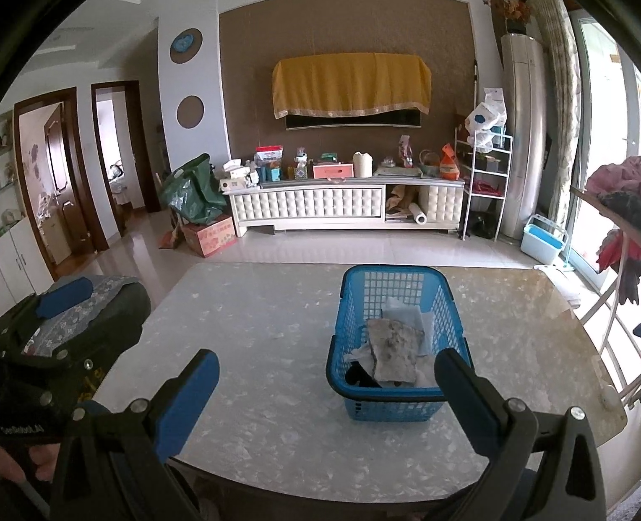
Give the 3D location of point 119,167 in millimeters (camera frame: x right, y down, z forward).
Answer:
(-3033, -1458, 2807)

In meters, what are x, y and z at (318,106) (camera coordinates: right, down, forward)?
(-0.024, -1.110, 1.606)

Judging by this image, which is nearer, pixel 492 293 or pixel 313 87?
pixel 492 293

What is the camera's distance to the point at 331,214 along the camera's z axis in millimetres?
1757

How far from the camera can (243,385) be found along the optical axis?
15.23 inches

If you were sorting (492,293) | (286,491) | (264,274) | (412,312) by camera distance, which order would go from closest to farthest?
(286,491) → (412,312) → (492,293) → (264,274)

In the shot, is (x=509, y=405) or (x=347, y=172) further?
(x=347, y=172)

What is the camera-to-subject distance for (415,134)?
64.84 inches

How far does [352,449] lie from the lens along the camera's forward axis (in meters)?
0.279

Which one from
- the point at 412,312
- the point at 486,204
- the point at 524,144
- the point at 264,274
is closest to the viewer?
the point at 412,312

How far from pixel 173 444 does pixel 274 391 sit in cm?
35.1

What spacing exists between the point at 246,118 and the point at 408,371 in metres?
2.072

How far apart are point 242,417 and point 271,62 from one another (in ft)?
6.965

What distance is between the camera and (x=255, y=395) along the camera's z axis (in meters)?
0.369

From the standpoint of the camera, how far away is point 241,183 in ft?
5.447

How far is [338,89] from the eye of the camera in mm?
1522

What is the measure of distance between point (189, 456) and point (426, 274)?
493 mm

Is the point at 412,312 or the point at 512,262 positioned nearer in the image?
the point at 412,312

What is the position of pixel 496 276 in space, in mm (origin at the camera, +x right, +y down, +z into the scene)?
(483, 36, 584)

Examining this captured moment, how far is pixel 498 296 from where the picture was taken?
1.684ft

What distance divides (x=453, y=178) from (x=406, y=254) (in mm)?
633

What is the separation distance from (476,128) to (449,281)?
1.307 m

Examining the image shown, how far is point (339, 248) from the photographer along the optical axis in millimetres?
1637
